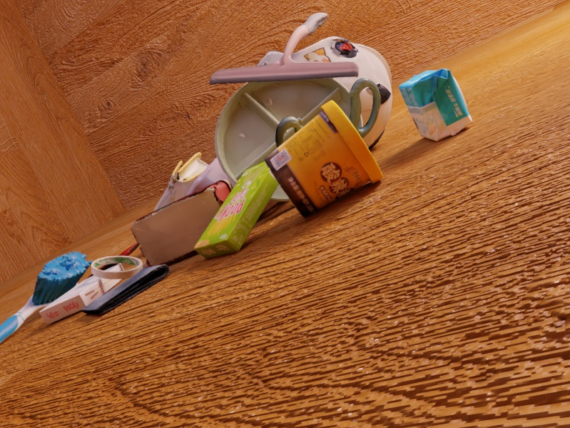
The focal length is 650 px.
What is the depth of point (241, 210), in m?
0.896
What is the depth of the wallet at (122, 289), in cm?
94.8
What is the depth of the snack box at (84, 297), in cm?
109.2
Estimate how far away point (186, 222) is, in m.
0.969
